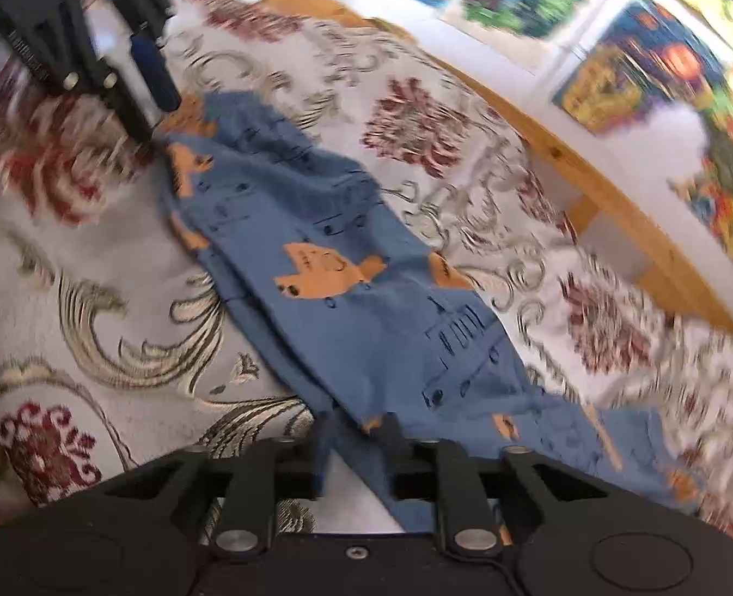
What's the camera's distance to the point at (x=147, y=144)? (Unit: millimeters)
253
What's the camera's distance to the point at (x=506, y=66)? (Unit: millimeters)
723
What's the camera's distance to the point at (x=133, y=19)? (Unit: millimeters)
173
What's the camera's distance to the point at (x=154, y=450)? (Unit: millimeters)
123
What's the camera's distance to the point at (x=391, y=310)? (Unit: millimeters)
232
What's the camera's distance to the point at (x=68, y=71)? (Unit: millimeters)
148
